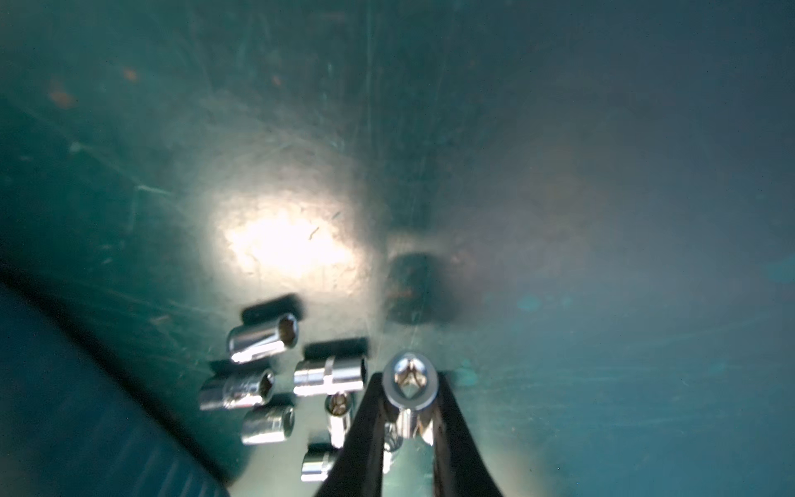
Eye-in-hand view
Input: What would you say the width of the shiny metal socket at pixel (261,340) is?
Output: 0.010m.
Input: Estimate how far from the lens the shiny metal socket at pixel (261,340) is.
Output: 0.089m.
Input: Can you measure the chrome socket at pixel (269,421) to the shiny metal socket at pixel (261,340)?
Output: 0.054m.
